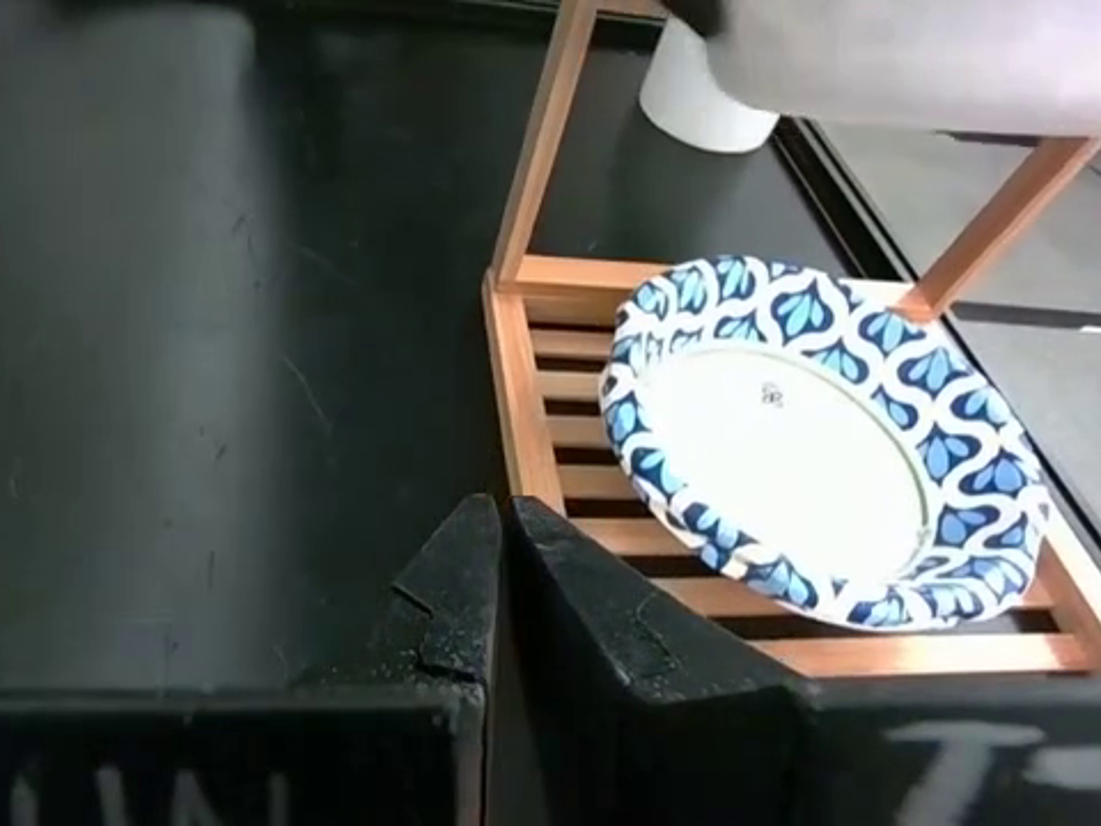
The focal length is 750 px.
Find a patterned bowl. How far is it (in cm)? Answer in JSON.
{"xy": [824, 450], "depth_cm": 33.8}
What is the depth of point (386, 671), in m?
0.06
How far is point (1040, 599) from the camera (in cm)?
32.2
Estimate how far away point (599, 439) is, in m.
0.34
